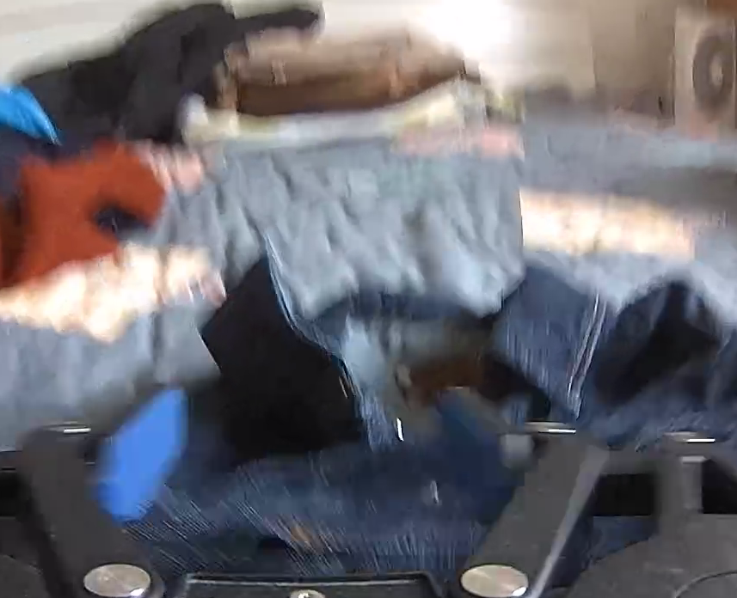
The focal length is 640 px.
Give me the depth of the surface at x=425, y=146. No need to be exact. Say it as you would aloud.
One hundred six centimetres
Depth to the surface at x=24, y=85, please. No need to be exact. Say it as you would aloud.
One hundred six centimetres
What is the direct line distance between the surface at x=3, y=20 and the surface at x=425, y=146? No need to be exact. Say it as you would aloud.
One hundred two centimetres
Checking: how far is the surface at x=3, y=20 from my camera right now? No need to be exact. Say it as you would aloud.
One hundred twenty-two centimetres
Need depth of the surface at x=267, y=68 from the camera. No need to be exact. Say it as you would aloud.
One hundred eight centimetres
